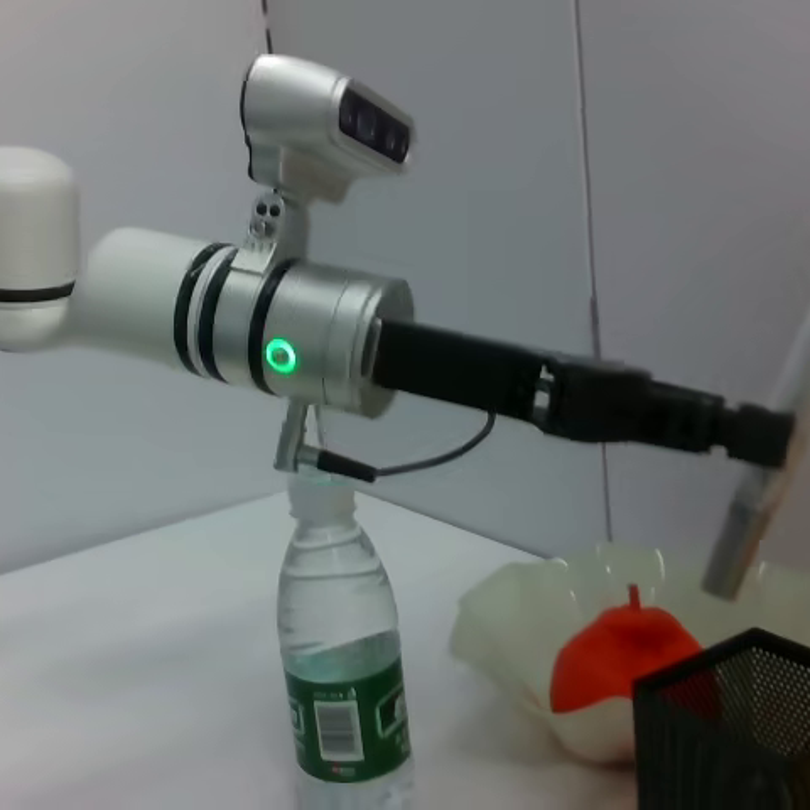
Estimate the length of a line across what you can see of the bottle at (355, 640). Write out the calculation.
Physical size ≈ 5.8 cm
Endpoints: (280, 648), (397, 636)
Apparent size = √((397 − 280)² + (648 − 636)²) = 118 px
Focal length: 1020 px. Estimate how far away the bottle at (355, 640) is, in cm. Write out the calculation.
Distance = focal length × physical size / apparent size = 1020 × 5.8 / 118 = 50.1 cm
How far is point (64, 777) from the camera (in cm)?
58.8
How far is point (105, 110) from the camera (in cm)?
93.3
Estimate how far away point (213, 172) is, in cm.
98.8
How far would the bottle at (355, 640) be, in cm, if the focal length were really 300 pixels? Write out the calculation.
Distance = focal length × physical size / apparent size = 300 × 5.8 / 118 = 14.7 cm
